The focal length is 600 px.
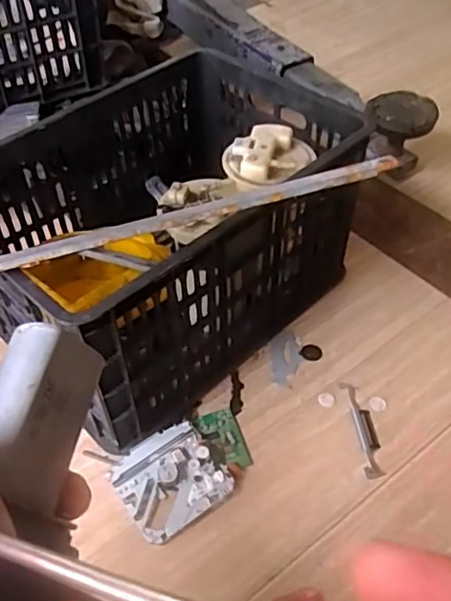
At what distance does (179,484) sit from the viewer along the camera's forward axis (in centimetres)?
72.8

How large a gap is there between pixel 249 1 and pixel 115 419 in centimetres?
146.7

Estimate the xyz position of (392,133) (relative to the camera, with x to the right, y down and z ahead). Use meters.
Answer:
(0.291, -0.293, 1.054)

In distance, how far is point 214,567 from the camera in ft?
2.20

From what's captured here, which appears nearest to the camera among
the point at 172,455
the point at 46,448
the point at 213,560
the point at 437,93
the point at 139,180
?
the point at 46,448

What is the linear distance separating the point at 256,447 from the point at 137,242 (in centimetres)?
34.2

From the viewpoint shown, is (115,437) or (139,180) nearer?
(115,437)

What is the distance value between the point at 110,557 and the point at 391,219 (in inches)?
27.74

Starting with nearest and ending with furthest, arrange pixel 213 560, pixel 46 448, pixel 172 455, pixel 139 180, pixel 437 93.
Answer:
1. pixel 46 448
2. pixel 213 560
3. pixel 172 455
4. pixel 139 180
5. pixel 437 93

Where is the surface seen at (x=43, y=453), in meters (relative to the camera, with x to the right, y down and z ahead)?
(-0.063, 0.053, 0.206)

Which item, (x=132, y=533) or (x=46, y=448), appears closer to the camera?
(x=46, y=448)

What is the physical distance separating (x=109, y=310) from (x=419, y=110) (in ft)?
2.40

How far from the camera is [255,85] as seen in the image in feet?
2.91

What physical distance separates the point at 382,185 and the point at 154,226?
681 mm

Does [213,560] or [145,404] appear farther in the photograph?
[145,404]

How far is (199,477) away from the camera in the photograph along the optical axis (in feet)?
2.40

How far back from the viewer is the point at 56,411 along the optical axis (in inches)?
8.41

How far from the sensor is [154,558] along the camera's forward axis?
2.245 ft

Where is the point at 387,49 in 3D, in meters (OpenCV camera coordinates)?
(0.410, -0.639, 1.524)

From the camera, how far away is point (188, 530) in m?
0.70

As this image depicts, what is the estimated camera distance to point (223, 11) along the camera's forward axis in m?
1.40

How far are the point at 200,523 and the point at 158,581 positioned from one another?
79mm

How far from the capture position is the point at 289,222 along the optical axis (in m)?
0.76
